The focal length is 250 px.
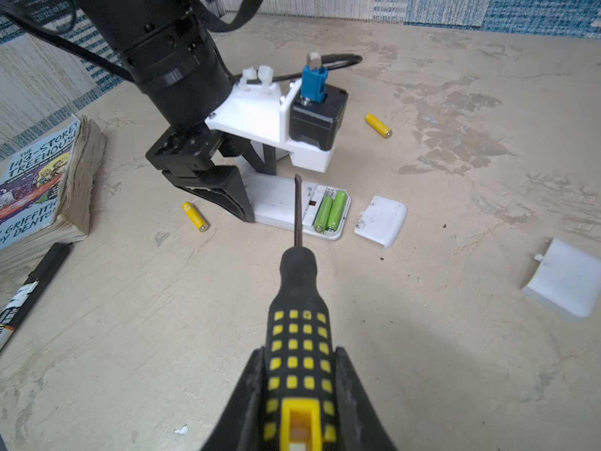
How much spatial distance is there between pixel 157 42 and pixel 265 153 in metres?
0.124

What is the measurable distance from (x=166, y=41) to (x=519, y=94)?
394 millimetres

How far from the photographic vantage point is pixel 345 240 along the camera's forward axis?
24.0 centimetres

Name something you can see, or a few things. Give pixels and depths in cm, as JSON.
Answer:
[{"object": "screwdriver", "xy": [298, 332], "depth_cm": 8.0}, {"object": "table", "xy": [448, 351], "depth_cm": 18.2}, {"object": "paperback book", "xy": [26, 203], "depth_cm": 29.6}, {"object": "white cover", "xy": [381, 221], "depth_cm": 23.9}]

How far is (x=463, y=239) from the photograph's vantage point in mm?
225

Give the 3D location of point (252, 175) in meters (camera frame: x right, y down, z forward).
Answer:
(-0.053, -0.051, 0.278)

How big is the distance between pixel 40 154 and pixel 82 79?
0.856 feet

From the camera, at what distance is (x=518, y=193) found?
24.3 centimetres

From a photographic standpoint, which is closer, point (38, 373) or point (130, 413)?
point (130, 413)

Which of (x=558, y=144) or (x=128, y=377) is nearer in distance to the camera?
(x=128, y=377)

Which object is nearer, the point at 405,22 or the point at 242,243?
the point at 242,243

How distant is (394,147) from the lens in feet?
0.976

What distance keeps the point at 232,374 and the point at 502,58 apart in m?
0.506

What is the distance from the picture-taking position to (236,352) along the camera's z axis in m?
0.200

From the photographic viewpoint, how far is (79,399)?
0.647 ft

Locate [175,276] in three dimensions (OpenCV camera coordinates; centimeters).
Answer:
(-12.1, 4.6, 24.5)

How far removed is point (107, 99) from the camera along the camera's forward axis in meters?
0.472

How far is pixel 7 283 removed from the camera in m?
0.268
